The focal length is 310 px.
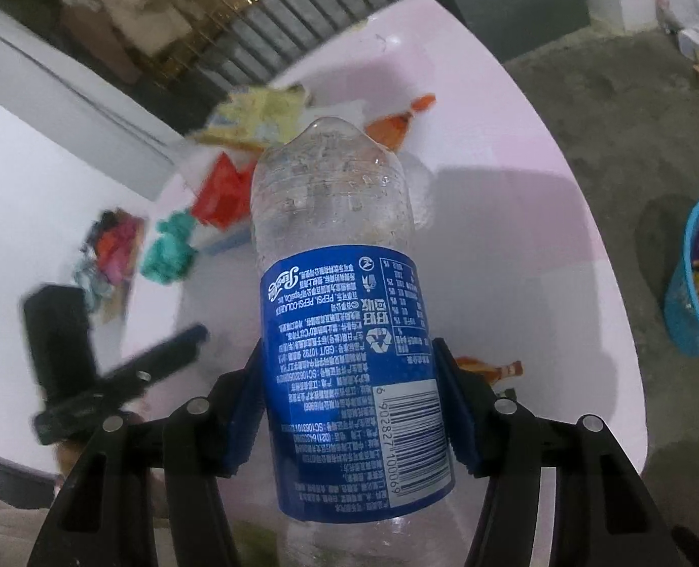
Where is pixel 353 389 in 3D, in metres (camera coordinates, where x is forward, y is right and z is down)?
(0.080, 0.001, 0.028)

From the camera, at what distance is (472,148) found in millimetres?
168

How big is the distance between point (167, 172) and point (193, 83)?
1.255 m

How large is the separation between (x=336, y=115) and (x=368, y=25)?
0.186m

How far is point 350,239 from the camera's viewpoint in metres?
0.096

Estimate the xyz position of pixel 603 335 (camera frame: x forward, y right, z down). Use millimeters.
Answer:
(100, 108, 24)

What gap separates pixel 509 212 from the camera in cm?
14.4

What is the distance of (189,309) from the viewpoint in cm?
29.4

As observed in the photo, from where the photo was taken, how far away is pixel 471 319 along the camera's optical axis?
13.8 cm

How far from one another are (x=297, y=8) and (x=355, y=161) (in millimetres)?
2264

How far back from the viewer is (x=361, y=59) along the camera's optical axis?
11.04 inches

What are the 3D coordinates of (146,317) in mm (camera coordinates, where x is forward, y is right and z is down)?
(380, -291, 52)

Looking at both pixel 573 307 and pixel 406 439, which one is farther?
pixel 573 307

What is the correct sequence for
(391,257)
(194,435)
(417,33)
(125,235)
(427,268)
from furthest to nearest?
1. (125,235)
2. (417,33)
3. (427,268)
4. (391,257)
5. (194,435)

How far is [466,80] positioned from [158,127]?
135.9 cm

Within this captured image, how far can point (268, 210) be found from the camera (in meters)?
0.108

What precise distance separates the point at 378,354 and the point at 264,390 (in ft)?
0.132

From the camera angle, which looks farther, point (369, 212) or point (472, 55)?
point (472, 55)

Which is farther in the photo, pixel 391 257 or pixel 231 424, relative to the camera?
pixel 391 257

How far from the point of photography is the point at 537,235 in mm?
132

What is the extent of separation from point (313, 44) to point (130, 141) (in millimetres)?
1465

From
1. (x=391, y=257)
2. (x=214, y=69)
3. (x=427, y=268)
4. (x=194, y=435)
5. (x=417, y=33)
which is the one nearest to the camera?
(x=194, y=435)

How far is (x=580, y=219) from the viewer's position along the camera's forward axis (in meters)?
0.121
